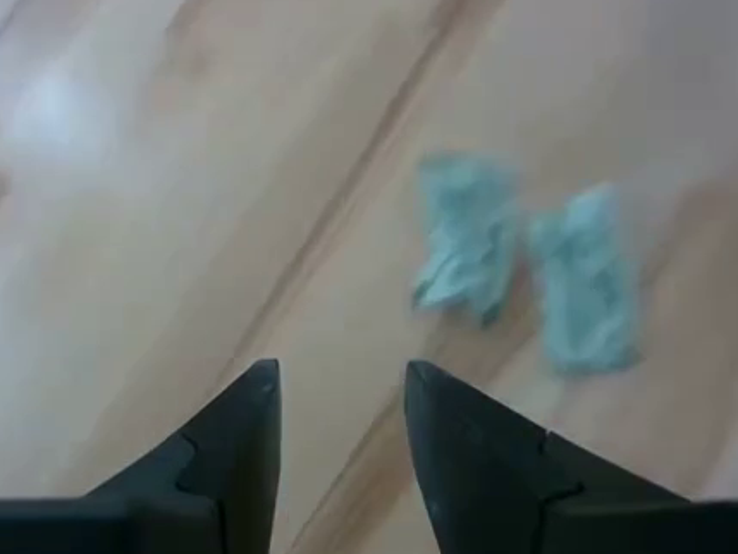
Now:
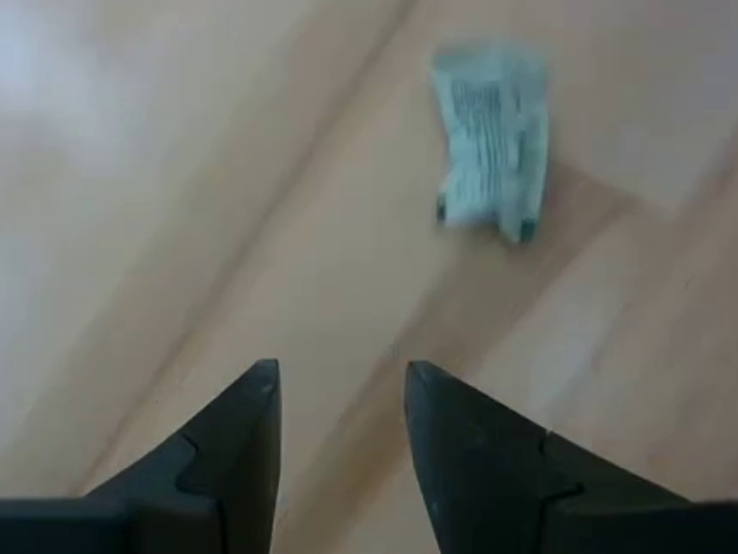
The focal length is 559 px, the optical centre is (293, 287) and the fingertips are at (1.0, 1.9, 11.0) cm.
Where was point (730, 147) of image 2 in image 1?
[656, 248]
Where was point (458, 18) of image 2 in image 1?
[440, 128]
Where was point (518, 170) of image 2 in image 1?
[488, 259]
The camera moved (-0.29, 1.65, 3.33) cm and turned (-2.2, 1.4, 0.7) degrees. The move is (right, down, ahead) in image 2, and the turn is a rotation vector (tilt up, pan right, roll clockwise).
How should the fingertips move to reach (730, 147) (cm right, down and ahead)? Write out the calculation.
In image 1: (656, 248)
Lens distortion: small
Without the rotation = (656, 248) rotated by (2.2, -1.4, -0.7) degrees = (637, 223)
Disparity in x = 637 - 730 = -93 px
Pixels from centre = 637 - 293 = 344 px
Depth = (focal length * move right - pixels from centre * move ahead) / disparity = (559 * (-0.29) - 344 * 3.33) / (-93) = (-162.11 - 1145.52) / (-93) = -1307.63 / (-93) = 14.1 cm
Right of the camera ≈ 11.2 cm
Down from the camera ≈ -3.6 cm
Offset = (right, down, depth) - fingertips = (11.2, -3.6, 14.1) - (1.0, 1.9, 11.0) = (10.2, -5.5, 3.1) cm
Between the fingers? no
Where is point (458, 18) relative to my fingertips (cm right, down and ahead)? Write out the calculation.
In image 1: (440, 128)
Lens distortion: small
Without the rotation = (440, 128) rotated by (2.2, -1.4, -0.7) degrees = (425, 104)
Disparity in y = 104 - 18 = 86 px
Pixels from centre = 104 - 287 = -183 px
Depth = (focal length * move down - pixels from centre * move ahead) / disparity = (559 * 1.65 - (-183) * 3.33) / 86 = (922.35 - (-609.39)) / 86 = 1531.74 / 86 = 17.8 cm
Right of the camera = (x - centre x) * depth / focal length = (458 - 293) * 17.8 / 559 = 5.3 cm
Down from the camera = (y - centre y) * depth / focal length = (18 - 287) * 17.8 / 559 = -8.6 cm
Offset = (right, down, depth) - fingertips = (5.3, -8.6, 17.8) - (1.0, 1.9, 11.0) = (4.3, -10.5, 6.8) cm
Between the fingers? no
